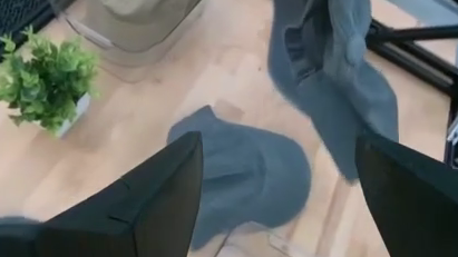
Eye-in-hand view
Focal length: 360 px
1. From the wrist camera's view, which side of the small plant at pixel (x=41, y=80) faces toward the gripper: right or left?
right
2. Where would you grab the small plant at pixel (x=41, y=80), its right or left side, to pull it in toward the middle of the image?
right
3. In a horizontally flipped, selfie-style version of this photo, is the cloth at pixel (x=323, y=76) on the right or left?
left
4. If the camera pans right, will the cloth at pixel (x=323, y=76) drift toward the middle of the frame?
yes
